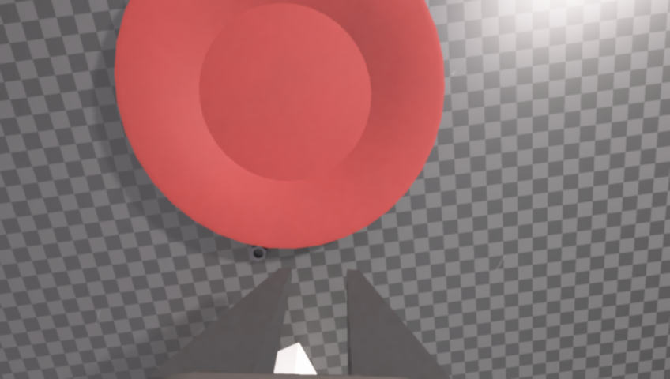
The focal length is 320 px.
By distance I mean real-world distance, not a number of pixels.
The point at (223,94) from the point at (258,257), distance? 10.2 cm
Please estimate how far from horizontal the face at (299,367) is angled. 89°
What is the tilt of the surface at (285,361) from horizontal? 90°
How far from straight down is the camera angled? 12°
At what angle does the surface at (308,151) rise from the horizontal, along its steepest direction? 0°
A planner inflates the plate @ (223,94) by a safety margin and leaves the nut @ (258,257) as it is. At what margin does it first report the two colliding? 1.4 cm
